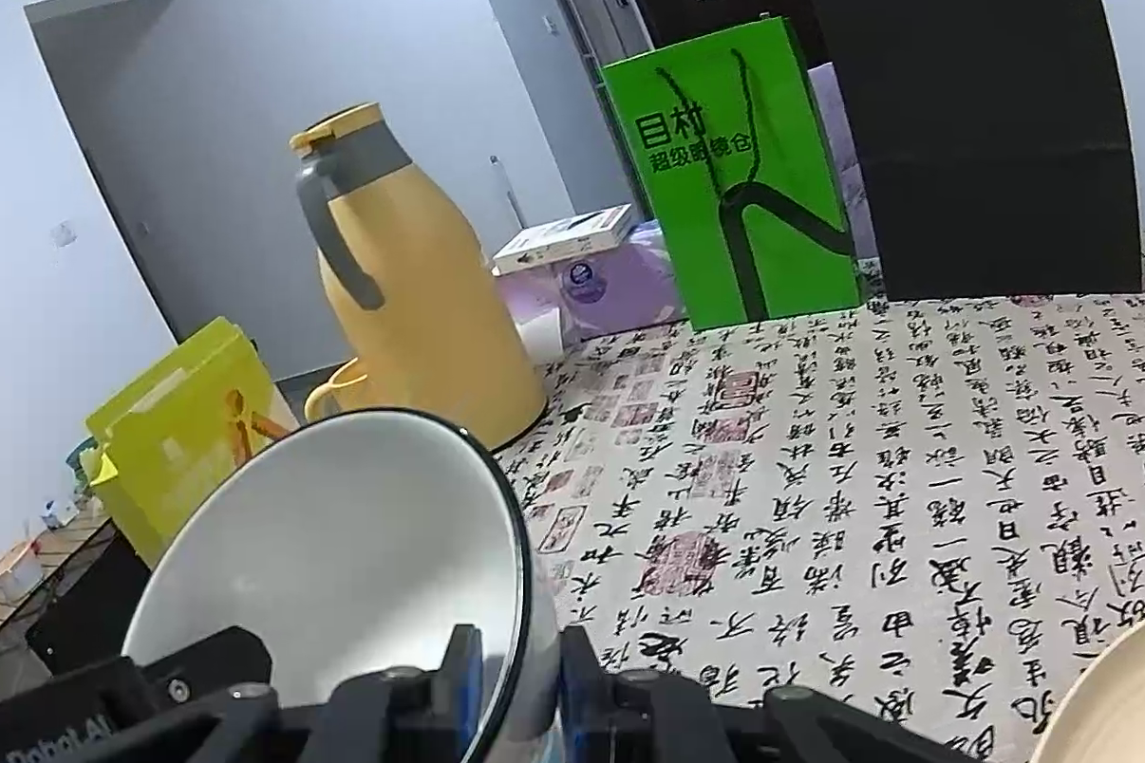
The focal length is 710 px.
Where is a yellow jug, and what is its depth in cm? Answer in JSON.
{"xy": [405, 272], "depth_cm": 55.3}
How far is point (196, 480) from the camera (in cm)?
56.4
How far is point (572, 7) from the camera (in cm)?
332.2
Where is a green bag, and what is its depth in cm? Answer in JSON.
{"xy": [722, 119], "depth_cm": 55.9}
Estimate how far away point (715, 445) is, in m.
0.51
